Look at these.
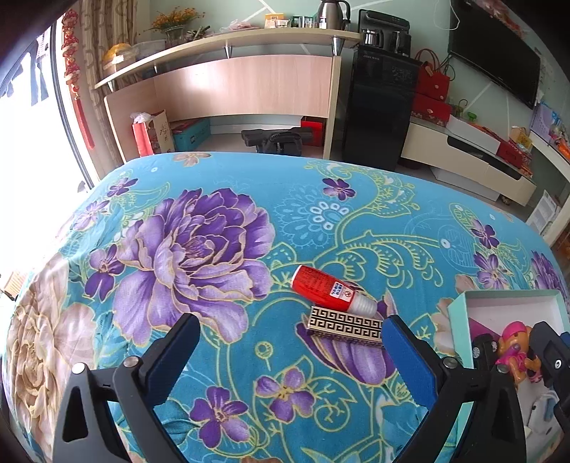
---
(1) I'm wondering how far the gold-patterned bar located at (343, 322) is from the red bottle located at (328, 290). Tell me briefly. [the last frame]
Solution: About 2.9 cm, straight-line.
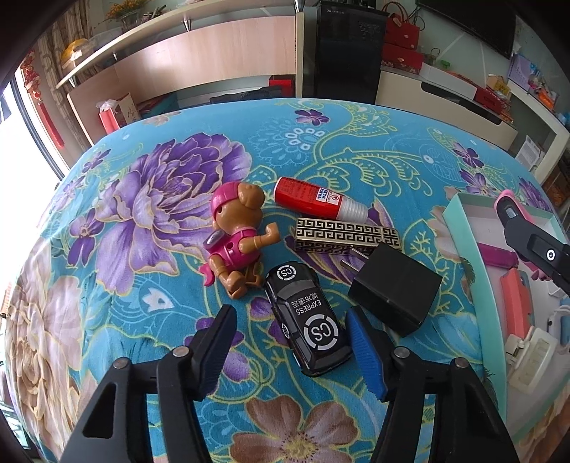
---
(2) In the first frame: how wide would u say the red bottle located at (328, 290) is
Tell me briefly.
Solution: Looks like 2.5 cm.
